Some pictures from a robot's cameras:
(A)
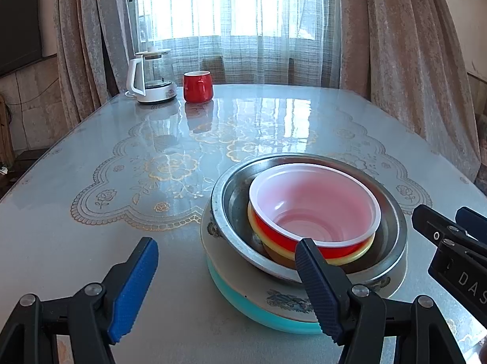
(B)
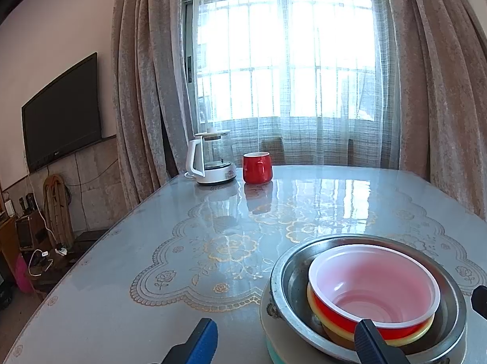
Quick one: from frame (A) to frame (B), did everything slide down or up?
down
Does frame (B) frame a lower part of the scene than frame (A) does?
no
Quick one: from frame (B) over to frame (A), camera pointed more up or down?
down
